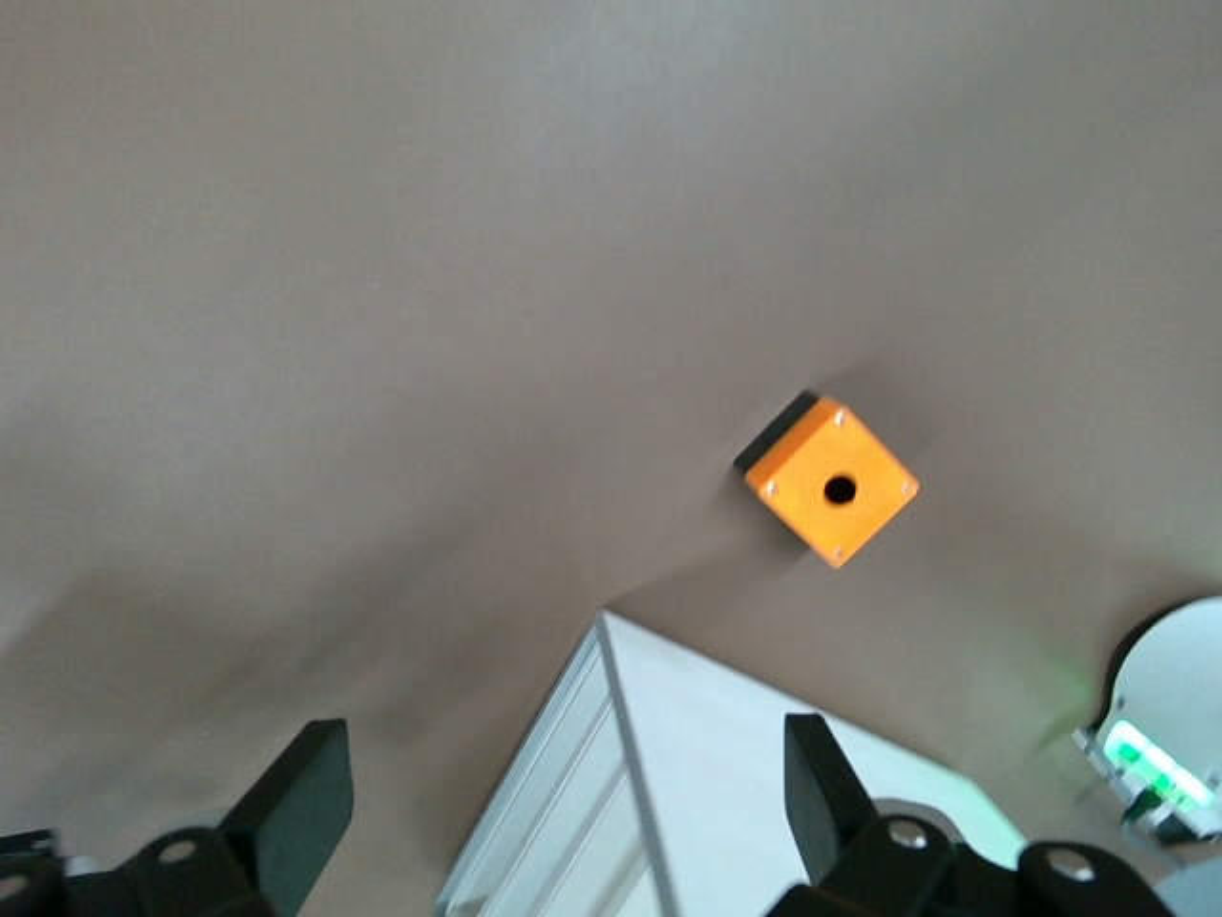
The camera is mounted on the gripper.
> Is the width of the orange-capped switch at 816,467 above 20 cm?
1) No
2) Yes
1
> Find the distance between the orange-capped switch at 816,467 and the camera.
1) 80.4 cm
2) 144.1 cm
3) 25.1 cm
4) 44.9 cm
4
